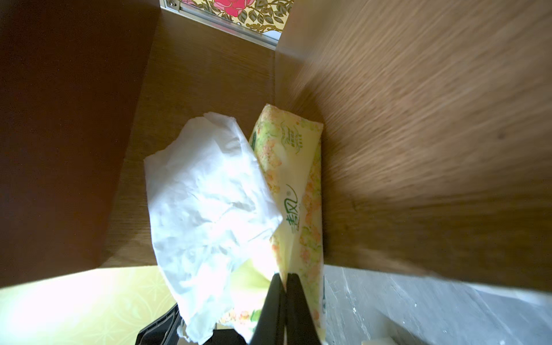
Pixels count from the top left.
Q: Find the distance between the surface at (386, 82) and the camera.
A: 9.3 cm
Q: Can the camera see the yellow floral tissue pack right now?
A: yes
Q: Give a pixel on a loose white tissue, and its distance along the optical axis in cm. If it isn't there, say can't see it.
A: (206, 208), 11.5 cm
